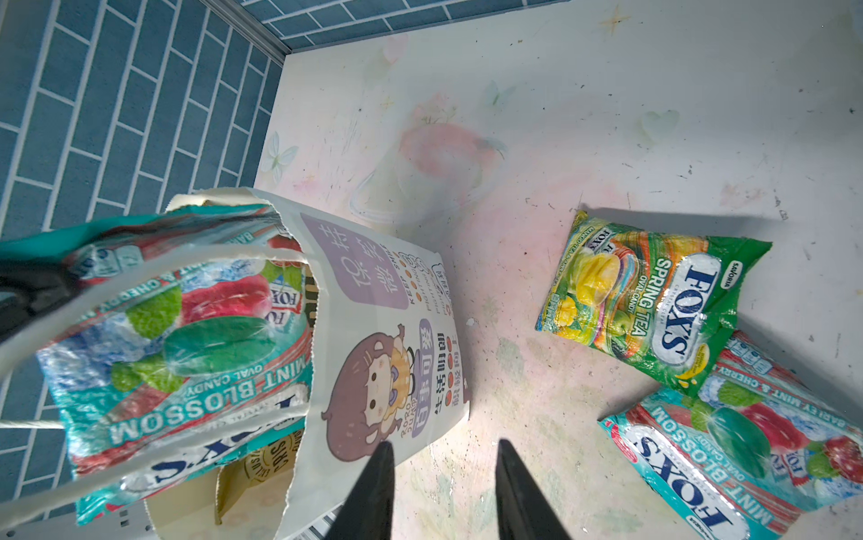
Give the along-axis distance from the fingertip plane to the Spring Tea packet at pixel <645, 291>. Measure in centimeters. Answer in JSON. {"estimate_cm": 18.3}
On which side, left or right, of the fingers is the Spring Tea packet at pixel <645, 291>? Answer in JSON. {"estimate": "right"}
